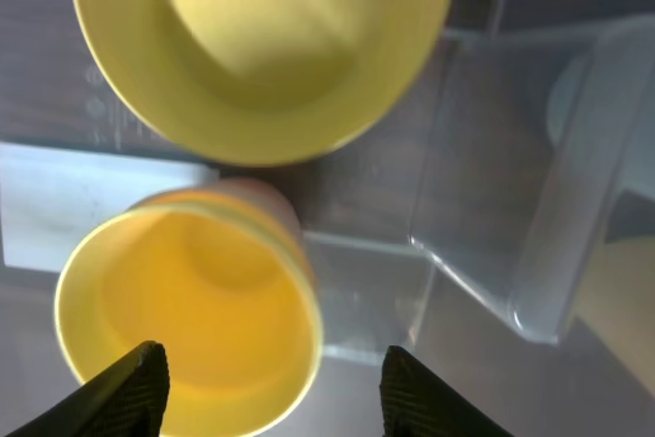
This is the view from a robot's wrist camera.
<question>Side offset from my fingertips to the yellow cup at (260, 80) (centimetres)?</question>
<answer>0.4 centimeters to the left</answer>
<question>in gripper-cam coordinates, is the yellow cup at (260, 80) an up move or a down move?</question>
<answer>up</answer>
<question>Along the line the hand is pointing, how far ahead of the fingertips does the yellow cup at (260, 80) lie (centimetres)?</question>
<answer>10.6 centimeters</answer>
